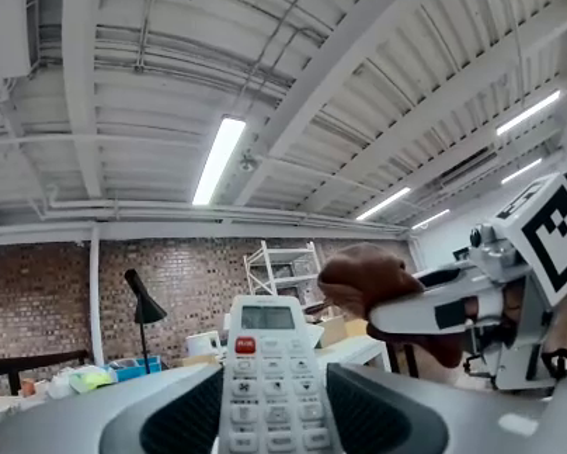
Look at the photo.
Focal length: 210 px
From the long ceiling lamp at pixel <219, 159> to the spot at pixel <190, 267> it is 1.7 m.
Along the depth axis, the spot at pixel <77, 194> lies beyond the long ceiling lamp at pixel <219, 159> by 0.3 m.
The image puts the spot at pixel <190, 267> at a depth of 2.8 m.
